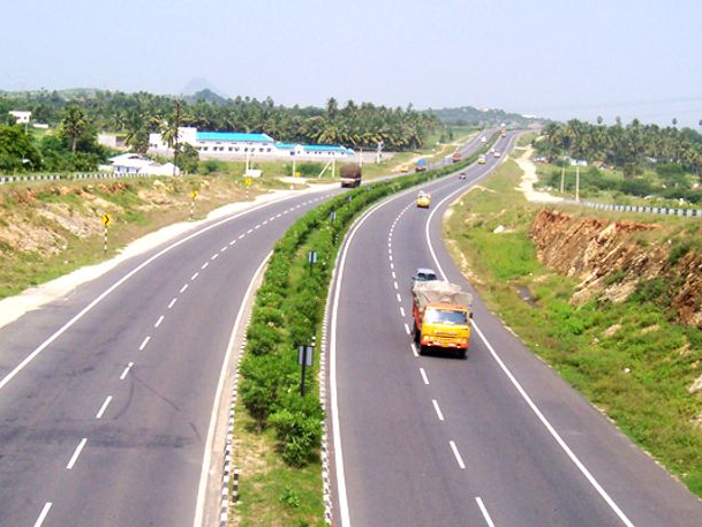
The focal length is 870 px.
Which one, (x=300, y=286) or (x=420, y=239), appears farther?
(x=420, y=239)

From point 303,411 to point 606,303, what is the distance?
2287 centimetres

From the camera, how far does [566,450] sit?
24633 millimetres

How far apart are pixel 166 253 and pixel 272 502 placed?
129 feet

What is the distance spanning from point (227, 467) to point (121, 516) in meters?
3.14

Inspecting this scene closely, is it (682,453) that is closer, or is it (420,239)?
(682,453)

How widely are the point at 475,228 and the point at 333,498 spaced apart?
6064cm

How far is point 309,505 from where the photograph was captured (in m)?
19.2

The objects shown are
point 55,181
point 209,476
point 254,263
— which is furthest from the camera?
point 55,181

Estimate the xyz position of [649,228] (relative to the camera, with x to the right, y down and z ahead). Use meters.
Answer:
(16.02, -1.86, 46.86)

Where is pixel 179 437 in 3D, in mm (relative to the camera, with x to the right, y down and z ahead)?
(-4699, 4762, 23584)

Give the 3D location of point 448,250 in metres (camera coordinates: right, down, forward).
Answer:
(7.45, -0.97, 66.13)

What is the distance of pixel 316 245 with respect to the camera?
54651 millimetres

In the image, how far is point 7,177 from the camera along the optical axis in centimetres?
6277

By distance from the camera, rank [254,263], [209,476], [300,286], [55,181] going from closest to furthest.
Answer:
[209,476] → [300,286] → [254,263] → [55,181]

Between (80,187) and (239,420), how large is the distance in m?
48.0

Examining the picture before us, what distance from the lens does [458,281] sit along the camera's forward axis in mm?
52384

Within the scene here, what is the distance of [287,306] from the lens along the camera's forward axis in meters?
37.7

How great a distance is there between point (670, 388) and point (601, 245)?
69.5 feet

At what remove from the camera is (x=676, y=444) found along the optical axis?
82.6ft

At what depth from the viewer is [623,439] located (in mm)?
26009

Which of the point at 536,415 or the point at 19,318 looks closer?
the point at 536,415

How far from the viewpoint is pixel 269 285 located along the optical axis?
40578mm
